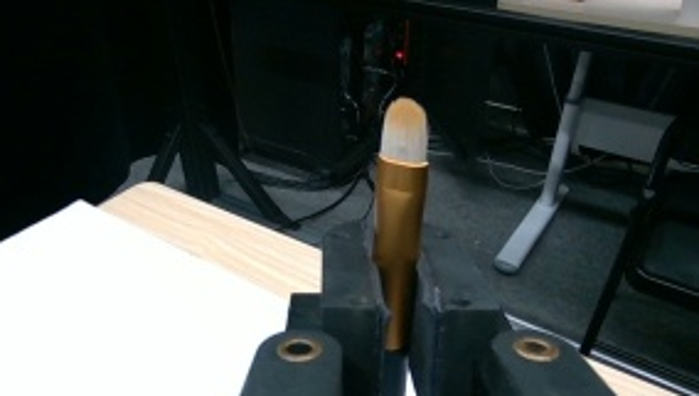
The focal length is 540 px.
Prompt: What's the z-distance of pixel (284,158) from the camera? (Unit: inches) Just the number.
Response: 74.7

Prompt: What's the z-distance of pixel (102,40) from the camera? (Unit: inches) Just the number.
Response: 59.1

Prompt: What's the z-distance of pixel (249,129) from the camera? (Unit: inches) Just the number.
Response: 73.3

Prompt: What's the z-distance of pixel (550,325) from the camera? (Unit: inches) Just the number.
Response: 52.7

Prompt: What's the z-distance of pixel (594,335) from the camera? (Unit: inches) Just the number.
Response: 42.5

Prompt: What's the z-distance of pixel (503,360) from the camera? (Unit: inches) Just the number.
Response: 2.7

